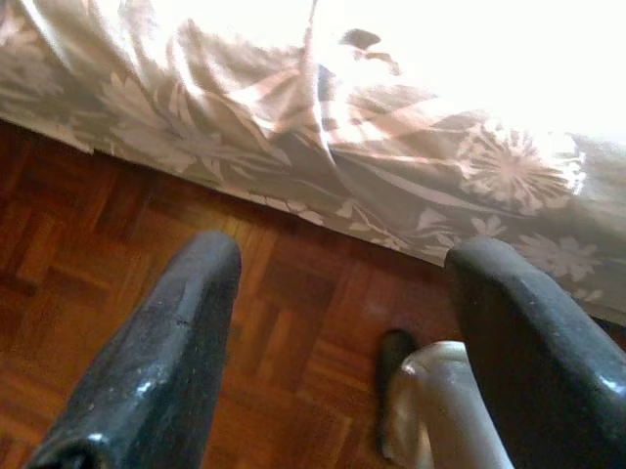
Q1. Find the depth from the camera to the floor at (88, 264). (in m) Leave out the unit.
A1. 0.751

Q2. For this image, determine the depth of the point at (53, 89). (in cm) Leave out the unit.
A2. 42.0

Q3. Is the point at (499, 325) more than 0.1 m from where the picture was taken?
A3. nope

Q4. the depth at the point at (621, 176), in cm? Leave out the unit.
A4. 26.4

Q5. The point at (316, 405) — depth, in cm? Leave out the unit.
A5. 67.3

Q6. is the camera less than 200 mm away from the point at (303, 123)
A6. nope

